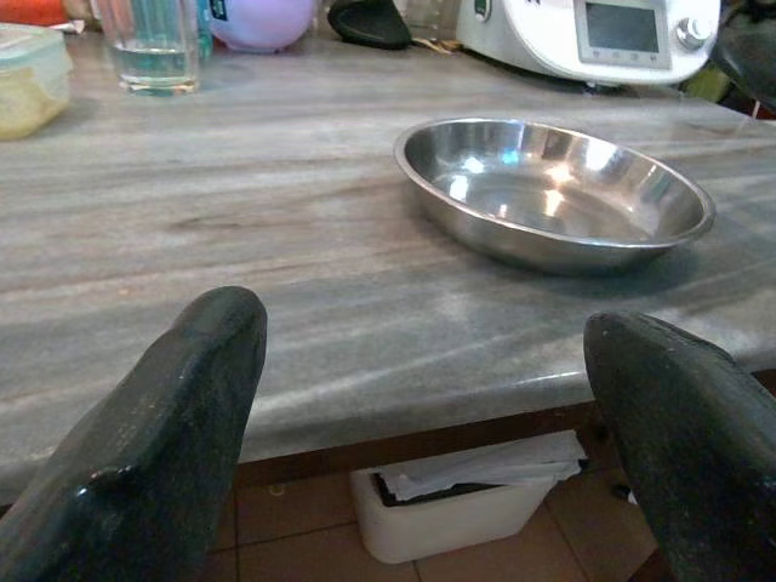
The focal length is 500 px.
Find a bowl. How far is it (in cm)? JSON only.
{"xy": [551, 199], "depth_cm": 25.7}
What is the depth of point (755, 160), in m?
0.371
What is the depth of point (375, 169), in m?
0.273
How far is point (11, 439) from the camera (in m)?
0.121
